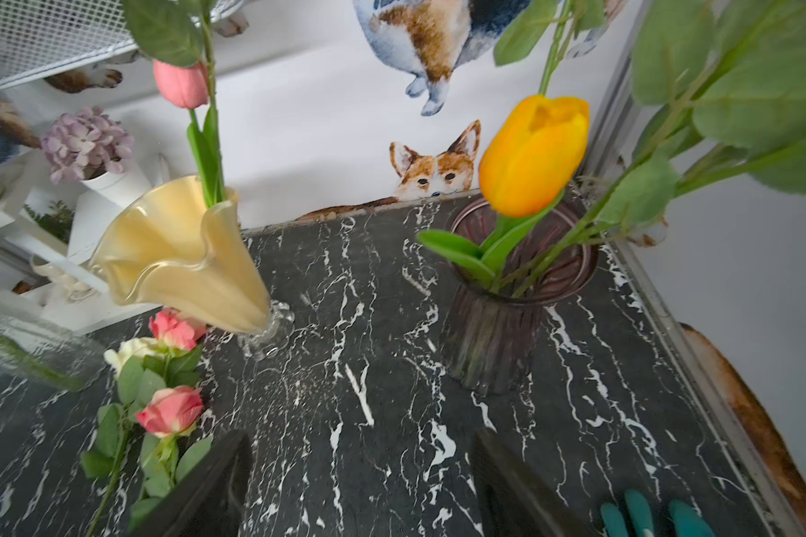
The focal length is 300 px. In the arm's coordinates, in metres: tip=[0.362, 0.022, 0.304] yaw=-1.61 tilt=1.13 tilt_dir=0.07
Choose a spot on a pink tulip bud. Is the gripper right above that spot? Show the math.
Pink tulip bud: at (183, 83)
Where the gripper would land: (423, 496)
Gap right in the picture ≈ -0.122 m
Gap up in the picture ≈ 0.209 m
Picture right, in the arm's axes = (cos(yaw), sin(yaw)) = (cos(-1.61), sin(-1.61)) = (-0.039, -0.999)
Picture up, in the arm's axes = (-sin(yaw), cos(yaw)) = (0.999, -0.039)
Move = gap right × picture right + gap up × picture up = -0.122 × (-0.039, -0.999) + 0.209 × (0.999, -0.039) = (0.214, 0.114) m
Target = tip + move = (0.362, 0.022) + (0.214, 0.114) = (0.576, 0.136) m
Length of the move = √(0.214² + 0.114²) = 0.242 m
Lined up (within 0.02 m)? 0.242 ≥ 0.02, so no
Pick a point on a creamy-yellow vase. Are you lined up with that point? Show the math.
Creamy-yellow vase: at (180, 237)
Where the gripper would land: (423, 496)
Gap right in the picture ≈ -0.244 m
Gap up in the picture ≈ 0.226 m
Picture right, in the arm's axes = (cos(yaw), sin(yaw)) = (cos(-1.61), sin(-1.61)) = (-0.039, -0.999)
Picture up, in the arm's axes = (-sin(yaw), cos(yaw)) = (0.999, -0.039)
Move = gap right × picture right + gap up × picture up = -0.244 × (-0.039, -0.999) + 0.226 × (0.999, -0.039) = (0.235, 0.235) m
Target = tip + move = (0.362, 0.022) + (0.235, 0.235) = (0.597, 0.257) m
Length of the move = √(0.235² + 0.235²) = 0.332 m
Lined up (within 0.02 m)? 0.332 ≥ 0.02, so no
